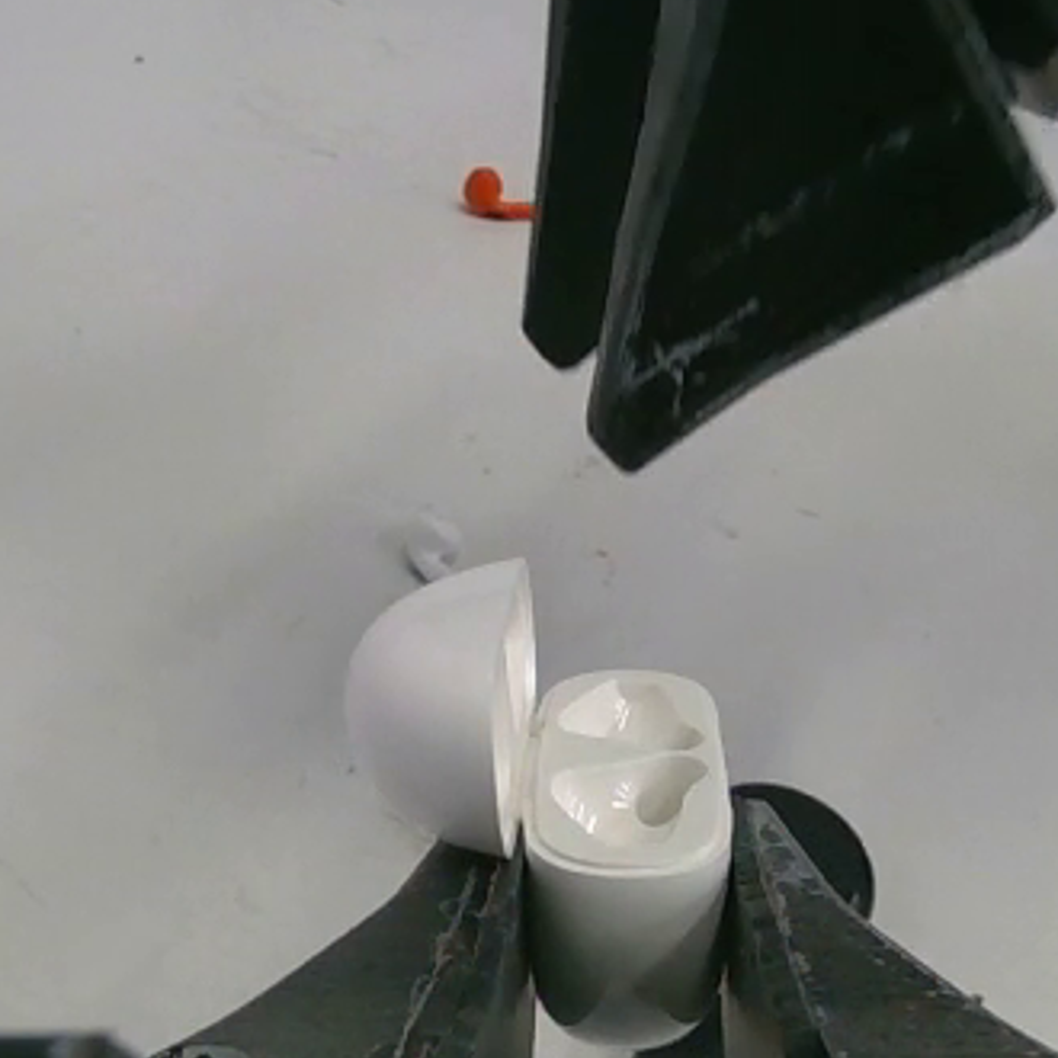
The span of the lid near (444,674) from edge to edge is 1.8cm.
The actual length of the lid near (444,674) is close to 2.6cm.
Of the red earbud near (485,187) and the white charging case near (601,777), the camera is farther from the red earbud.
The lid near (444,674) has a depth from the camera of 11.9cm.
